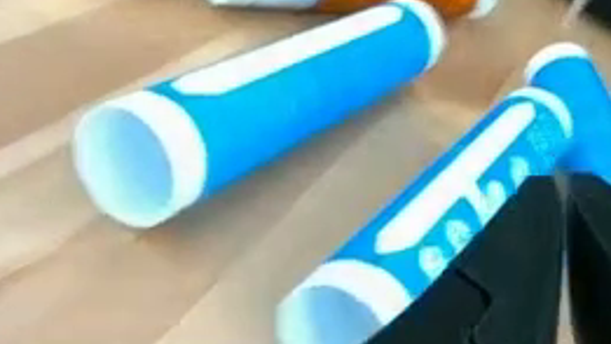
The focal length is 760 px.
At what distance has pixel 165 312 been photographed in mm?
275

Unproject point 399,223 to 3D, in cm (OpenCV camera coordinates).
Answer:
(3.5, 1.9, 28.2)

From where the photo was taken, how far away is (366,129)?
1.301ft

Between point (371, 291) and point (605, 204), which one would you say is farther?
point (371, 291)

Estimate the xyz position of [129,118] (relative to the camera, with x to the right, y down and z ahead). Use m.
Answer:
(-0.058, -0.020, 0.283)

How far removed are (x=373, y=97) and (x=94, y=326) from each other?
0.179 metres

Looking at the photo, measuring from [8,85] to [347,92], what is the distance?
0.137 m

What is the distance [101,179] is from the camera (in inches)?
11.59

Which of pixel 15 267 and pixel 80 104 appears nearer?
pixel 15 267

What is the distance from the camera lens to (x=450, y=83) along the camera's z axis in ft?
1.533

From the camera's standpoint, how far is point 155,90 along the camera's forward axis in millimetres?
290

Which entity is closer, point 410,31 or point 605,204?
point 605,204

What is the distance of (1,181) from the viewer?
0.962 ft

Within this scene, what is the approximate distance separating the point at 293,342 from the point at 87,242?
78mm

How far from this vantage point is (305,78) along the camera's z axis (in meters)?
0.335

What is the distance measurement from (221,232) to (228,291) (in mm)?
28

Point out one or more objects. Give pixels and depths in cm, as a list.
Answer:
- blue tubes (258, 97): 31.1 cm

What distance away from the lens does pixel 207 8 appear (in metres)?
0.431
